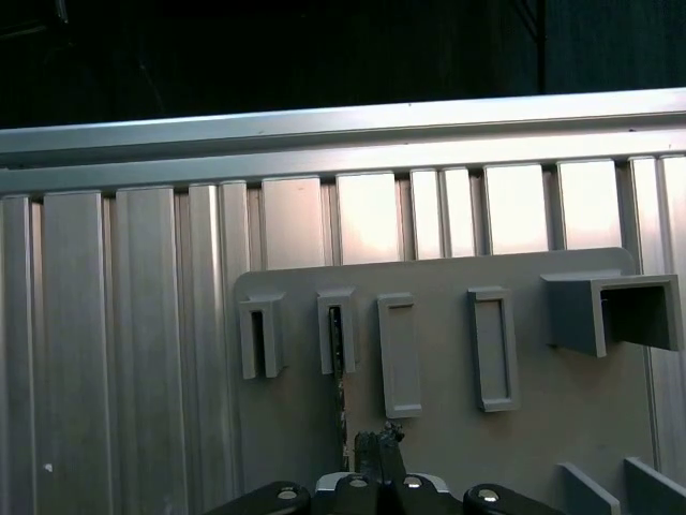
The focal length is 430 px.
Checking: how far is the ram at (340, 397) from my camera right now in metres? Answer in JSON. Answer: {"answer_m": 0.207}
what depth is pixel (671, 323) at
(in metres) Answer in JSON. Answer: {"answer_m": 0.181}
Is the separation between pixel (655, 184) and the camera under 0.12 m? Answer in JSON. Answer: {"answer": false}
What depth does the camera see the tray at (450, 460) at in metres? Answer in JSON. Answer: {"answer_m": 0.214}
Compute the depth of pixel (302, 364) in camera coordinates. (in metres) Answer in JSON. Answer: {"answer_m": 0.217}
What's the range from the camera to pixel (407, 379) in metres? Answer in JSON. Answer: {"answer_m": 0.207}
Quick check: how far is the tray at (450, 460) from the ram at (340, 397) in metres? Answer in JSON. Answer: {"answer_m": 0.066}
